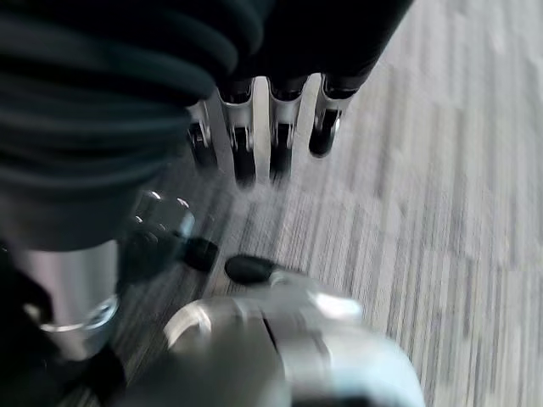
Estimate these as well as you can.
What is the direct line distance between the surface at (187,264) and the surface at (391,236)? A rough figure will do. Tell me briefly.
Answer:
Roughly 48 centimeters.
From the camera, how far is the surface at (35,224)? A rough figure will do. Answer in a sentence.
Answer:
It's 8 centimeters away.
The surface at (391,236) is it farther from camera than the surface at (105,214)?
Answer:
yes
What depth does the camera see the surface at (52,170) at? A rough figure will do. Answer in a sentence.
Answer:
I'd say 6 centimeters.
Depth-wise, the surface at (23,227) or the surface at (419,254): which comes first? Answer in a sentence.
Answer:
The nearer one is the surface at (23,227).
